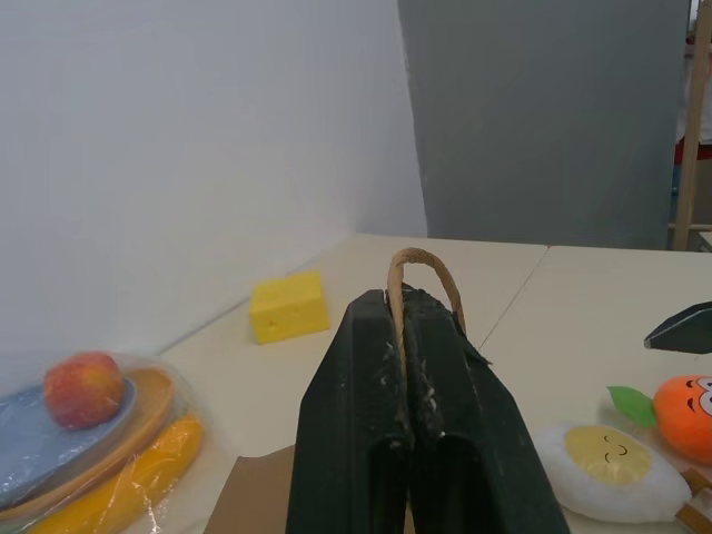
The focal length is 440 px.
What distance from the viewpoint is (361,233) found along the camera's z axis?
91.8cm

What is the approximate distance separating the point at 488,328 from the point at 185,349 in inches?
16.07

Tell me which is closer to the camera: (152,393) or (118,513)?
(118,513)

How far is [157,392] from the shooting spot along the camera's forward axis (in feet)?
1.511

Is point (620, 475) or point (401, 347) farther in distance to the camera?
point (620, 475)

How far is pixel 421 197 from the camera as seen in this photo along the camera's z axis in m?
1.098

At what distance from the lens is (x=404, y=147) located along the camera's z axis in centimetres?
100.5

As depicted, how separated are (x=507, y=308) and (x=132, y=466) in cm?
42.7

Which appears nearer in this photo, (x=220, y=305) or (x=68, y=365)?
(x=68, y=365)

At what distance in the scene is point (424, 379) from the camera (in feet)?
0.207

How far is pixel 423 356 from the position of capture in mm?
67

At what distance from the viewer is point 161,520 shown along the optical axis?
1.107 feet

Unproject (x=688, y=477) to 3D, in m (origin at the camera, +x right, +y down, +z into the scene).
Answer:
(0.209, 0.134, 0.272)

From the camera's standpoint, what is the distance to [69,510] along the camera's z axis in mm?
317

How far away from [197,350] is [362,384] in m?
0.586

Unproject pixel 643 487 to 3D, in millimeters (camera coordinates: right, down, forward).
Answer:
(171, 132, 257)

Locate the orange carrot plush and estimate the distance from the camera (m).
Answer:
(684, 415), 0.300 m

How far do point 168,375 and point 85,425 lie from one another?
10.5 centimetres
